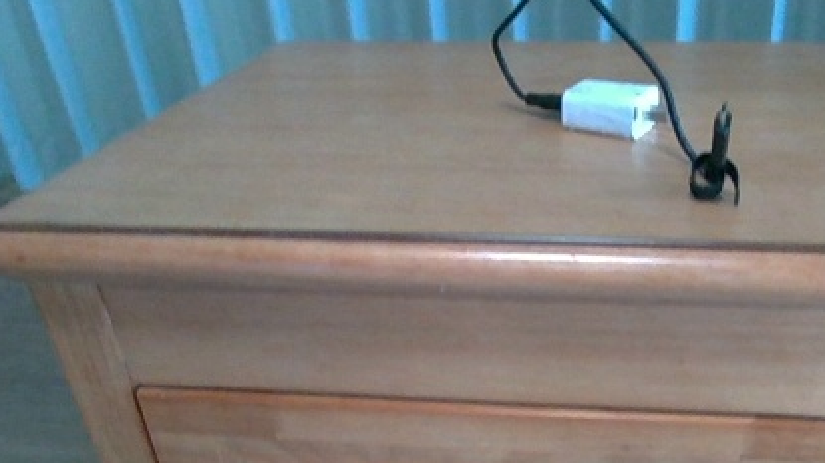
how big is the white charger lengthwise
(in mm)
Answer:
55 mm
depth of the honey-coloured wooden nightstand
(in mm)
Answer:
346 mm
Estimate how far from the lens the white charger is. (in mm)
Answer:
450 mm
